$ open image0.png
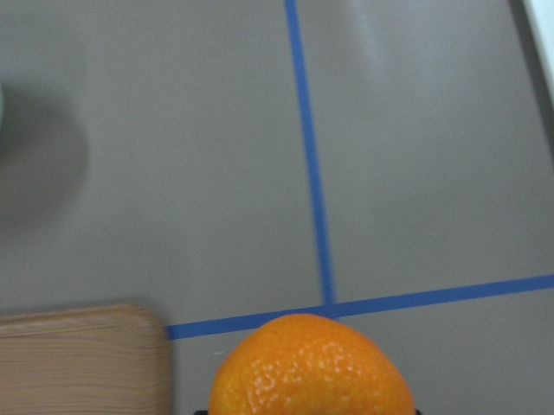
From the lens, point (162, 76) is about 343 mm away.
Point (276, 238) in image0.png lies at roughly 312 mm from the camera.
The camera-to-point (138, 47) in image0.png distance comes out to 349 mm.
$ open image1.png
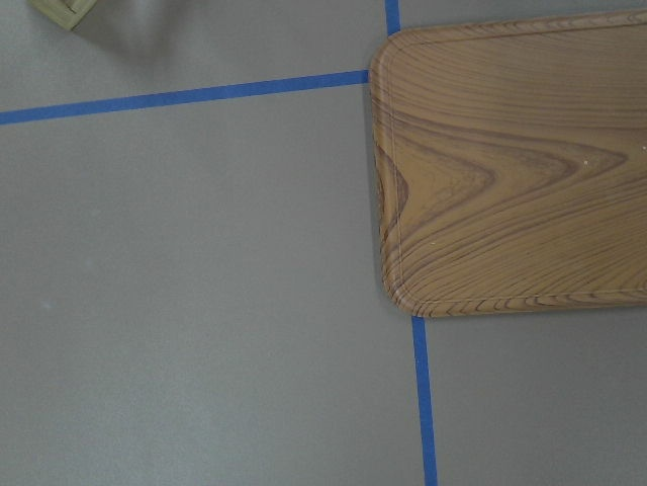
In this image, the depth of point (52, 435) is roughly 401 mm.
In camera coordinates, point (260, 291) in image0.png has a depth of 301 mm.
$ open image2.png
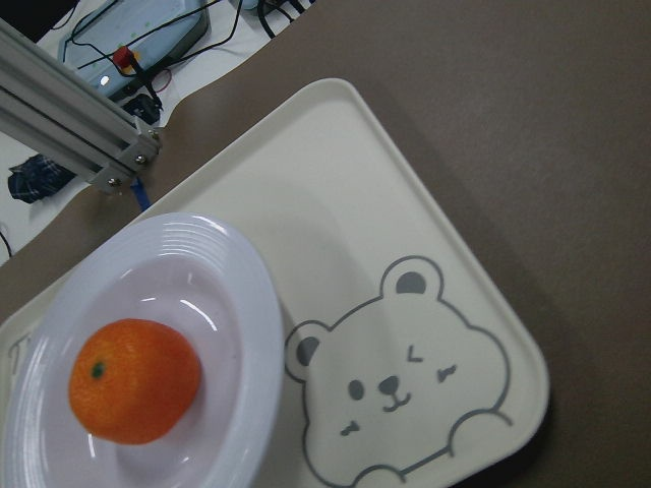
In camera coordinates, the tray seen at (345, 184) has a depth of 301 mm.
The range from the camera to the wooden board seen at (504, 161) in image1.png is 351 mm.
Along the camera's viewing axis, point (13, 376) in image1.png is 401 mm out.
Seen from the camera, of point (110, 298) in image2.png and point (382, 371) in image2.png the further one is point (110, 298) in image2.png.
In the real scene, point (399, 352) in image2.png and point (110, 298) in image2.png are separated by 196 mm, point to point.
